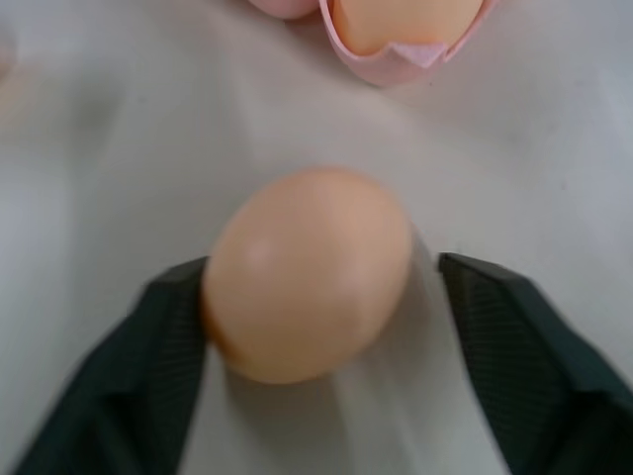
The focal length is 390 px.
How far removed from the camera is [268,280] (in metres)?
0.073

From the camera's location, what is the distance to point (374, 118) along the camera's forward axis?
130 millimetres

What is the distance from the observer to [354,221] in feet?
0.257

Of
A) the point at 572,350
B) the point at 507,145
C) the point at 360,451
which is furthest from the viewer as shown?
the point at 507,145

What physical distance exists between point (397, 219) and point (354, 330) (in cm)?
2.7

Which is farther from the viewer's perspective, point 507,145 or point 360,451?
point 507,145

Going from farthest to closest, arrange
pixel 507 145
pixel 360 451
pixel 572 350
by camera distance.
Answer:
1. pixel 507 145
2. pixel 360 451
3. pixel 572 350

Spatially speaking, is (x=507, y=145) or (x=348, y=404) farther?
(x=507, y=145)

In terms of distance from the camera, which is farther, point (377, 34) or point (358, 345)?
point (377, 34)

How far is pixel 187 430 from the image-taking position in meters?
0.073

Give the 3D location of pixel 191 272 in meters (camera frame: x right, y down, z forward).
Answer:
(-0.025, 0.008, 0.082)

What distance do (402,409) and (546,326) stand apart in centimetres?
4.3

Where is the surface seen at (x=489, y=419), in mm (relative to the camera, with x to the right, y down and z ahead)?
(35, 36, 76)

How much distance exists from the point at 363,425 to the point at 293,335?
0.117 feet

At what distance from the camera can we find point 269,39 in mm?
142

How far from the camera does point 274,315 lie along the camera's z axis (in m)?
0.073

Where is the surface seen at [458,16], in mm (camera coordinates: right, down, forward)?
(39, -58, 102)

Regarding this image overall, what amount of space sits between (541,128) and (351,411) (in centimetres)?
11.2

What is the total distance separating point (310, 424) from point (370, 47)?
101mm

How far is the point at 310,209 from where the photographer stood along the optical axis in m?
0.077

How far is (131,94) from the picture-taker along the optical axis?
0.134 metres

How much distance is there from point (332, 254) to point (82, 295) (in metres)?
0.073

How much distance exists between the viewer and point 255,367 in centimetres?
7.8
